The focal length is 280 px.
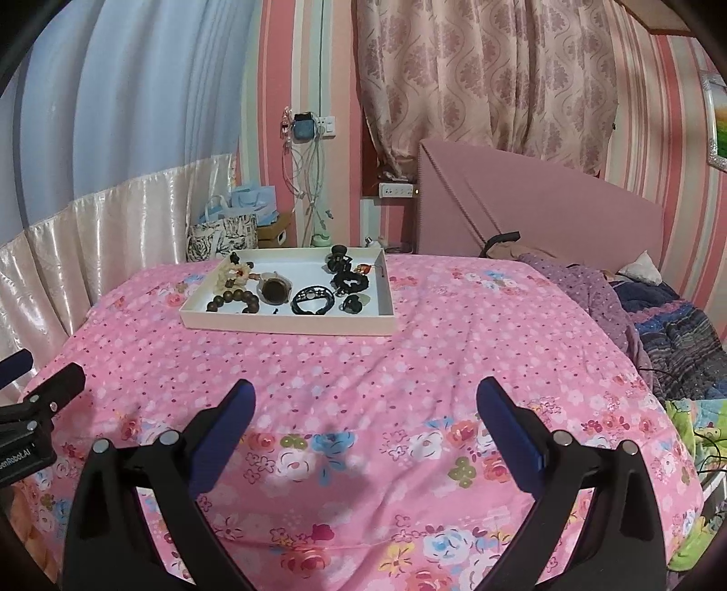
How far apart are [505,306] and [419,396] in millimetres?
249

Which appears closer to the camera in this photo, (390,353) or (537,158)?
(390,353)

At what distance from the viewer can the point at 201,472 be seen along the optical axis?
6.1cm

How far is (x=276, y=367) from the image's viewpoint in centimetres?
33.0

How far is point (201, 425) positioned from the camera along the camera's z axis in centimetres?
7.2

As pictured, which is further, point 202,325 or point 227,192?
point 227,192

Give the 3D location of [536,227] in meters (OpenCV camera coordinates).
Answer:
(0.812, -0.336, 1.113)

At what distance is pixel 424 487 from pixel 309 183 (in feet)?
3.86

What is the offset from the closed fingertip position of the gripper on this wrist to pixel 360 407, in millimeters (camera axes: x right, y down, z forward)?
(-6, 80, 155)

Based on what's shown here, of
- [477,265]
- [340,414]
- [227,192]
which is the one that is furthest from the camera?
[227,192]

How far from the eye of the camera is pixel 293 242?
4.089 feet

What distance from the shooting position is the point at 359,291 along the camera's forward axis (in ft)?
1.58

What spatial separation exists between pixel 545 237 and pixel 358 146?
38.19 inches

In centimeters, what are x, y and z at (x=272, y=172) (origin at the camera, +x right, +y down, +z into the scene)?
(-40.2, -54.9, 109.6)

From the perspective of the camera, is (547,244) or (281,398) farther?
(547,244)

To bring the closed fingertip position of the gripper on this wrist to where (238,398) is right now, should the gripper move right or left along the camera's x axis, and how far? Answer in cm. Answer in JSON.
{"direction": "left", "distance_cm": 4.8}

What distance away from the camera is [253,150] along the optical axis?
40.73 inches

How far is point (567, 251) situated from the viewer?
115.9cm

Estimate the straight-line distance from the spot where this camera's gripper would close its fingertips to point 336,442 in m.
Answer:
0.16

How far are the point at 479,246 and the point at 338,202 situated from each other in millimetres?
646

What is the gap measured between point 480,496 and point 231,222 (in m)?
0.91

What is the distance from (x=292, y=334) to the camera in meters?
0.39

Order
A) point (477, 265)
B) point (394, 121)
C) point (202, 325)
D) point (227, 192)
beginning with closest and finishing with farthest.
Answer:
point (202, 325) < point (477, 265) < point (394, 121) < point (227, 192)

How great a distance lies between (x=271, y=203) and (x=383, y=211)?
0.49 meters

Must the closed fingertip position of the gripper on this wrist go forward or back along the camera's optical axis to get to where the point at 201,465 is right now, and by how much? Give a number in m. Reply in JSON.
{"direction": "back", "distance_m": 0.067}

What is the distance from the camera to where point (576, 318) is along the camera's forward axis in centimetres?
41.4

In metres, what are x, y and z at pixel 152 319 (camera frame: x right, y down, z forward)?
(-0.365, 0.036, 0.382)
